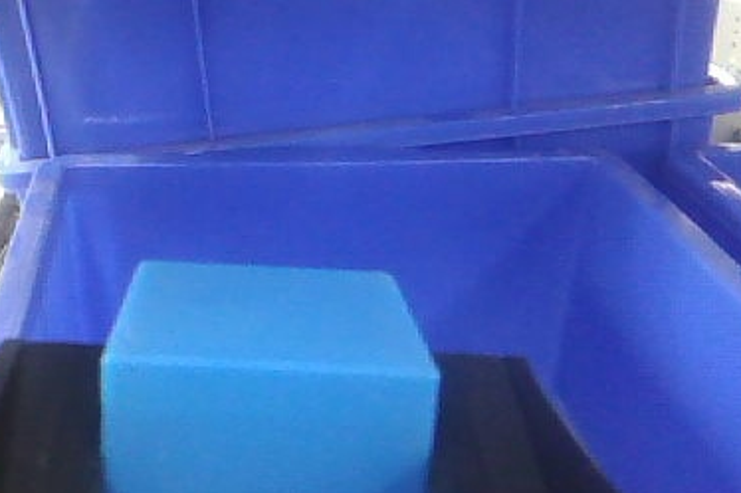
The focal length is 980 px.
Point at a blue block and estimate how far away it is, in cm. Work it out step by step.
Position in the image: (272, 391)
Opposite edges: (106, 453), (425, 464)
Size in pixels = √((425 − 106)² + (464 − 453)²) = 319 px
Real size ≈ 3.4 cm
Distance = focal length × real size ÷ size in pixels = 980 × 3.4 ÷ 319 = 10.4 cm
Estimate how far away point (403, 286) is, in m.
0.614
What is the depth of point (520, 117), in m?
0.597
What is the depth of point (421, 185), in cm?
59.0
